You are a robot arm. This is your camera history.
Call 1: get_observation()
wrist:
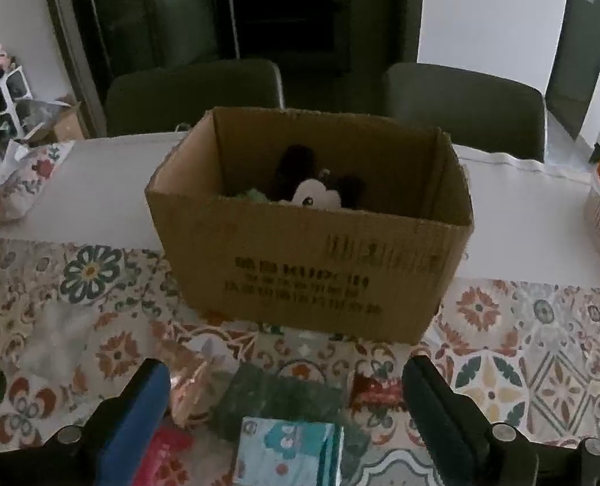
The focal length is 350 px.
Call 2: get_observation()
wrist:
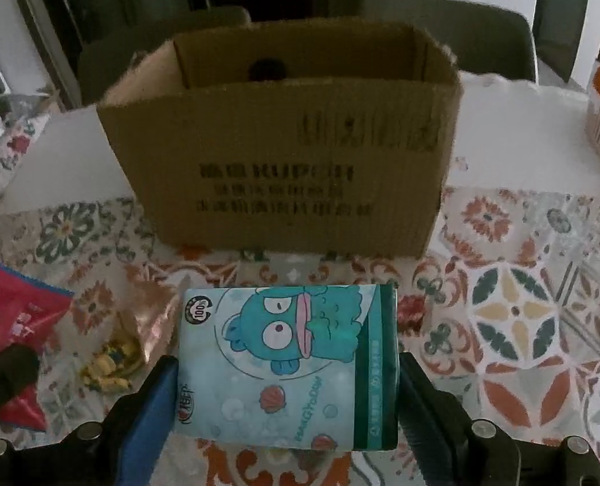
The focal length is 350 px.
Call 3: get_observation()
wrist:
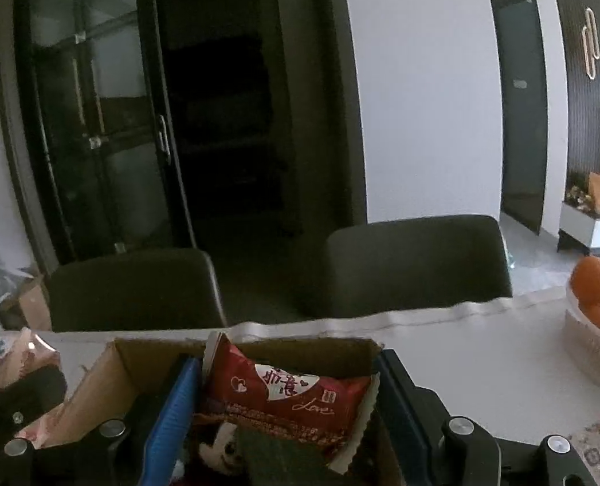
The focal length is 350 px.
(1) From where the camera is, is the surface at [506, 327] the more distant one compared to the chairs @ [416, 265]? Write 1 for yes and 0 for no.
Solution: 0
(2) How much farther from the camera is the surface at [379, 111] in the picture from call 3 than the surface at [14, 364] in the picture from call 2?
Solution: 1093mm
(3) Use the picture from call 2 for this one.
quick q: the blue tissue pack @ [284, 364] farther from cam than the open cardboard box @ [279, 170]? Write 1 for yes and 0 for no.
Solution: 0
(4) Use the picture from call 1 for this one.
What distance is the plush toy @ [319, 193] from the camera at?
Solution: around 331mm
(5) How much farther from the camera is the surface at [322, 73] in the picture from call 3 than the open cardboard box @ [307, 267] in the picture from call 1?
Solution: 1101mm
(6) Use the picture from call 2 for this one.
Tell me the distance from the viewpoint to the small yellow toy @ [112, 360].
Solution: around 222mm
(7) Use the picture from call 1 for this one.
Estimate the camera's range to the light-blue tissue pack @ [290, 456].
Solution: around 204mm
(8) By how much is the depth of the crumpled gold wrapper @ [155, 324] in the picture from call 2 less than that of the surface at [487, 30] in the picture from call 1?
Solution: 798mm
